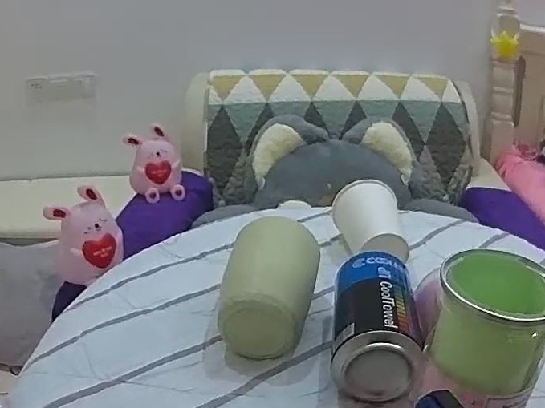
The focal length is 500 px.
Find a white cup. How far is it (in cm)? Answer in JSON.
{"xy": [364, 212], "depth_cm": 46.2}
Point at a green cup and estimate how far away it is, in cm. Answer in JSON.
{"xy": [489, 287], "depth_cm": 21.8}
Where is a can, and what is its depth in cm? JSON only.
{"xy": [377, 341], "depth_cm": 29.5}
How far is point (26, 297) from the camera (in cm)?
104.2
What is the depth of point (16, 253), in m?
1.14
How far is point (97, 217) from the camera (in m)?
0.74
